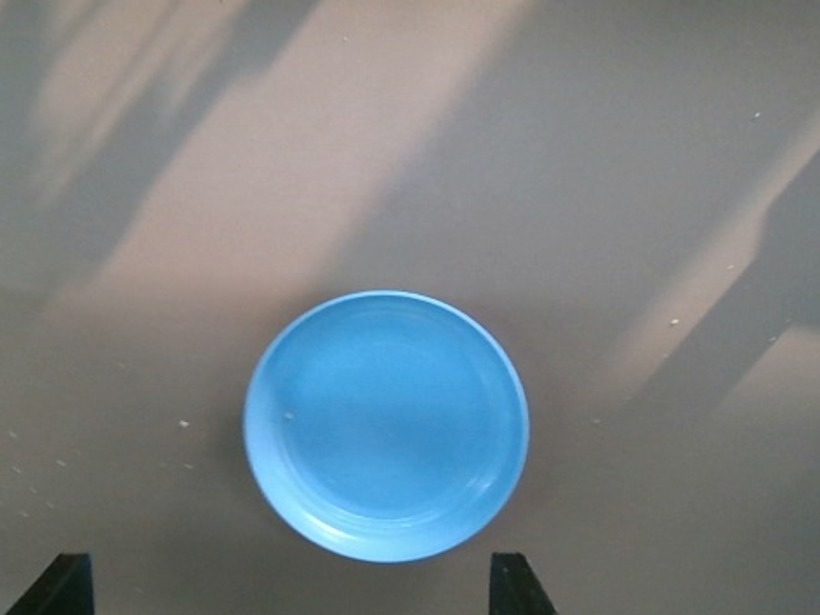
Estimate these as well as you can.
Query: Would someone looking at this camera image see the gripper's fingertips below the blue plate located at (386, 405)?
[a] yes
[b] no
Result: [a]
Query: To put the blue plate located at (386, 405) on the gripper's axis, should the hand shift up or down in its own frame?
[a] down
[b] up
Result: [a]
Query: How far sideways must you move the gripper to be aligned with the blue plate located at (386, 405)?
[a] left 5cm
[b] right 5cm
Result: [b]
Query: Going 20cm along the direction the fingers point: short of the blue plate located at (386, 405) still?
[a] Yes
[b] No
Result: [a]
